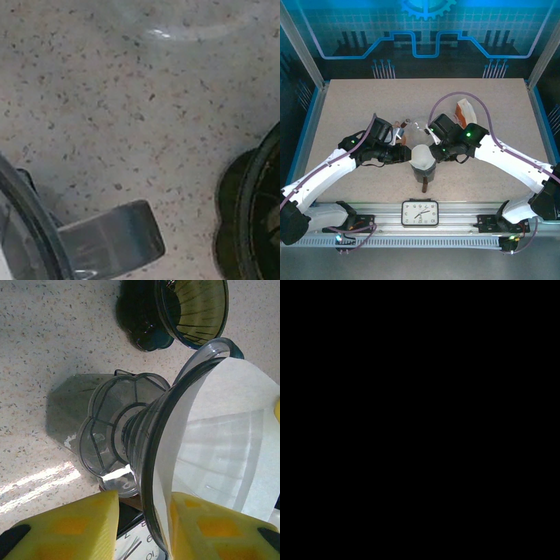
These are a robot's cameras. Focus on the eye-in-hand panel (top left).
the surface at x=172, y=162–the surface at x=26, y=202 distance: 17.2 cm
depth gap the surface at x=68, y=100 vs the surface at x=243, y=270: 9.0 cm
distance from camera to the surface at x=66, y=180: 27.3 cm
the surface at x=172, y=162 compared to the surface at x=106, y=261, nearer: The surface at x=106, y=261
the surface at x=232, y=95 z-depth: 28.4 cm
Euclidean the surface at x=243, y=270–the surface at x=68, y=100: 13.3 cm
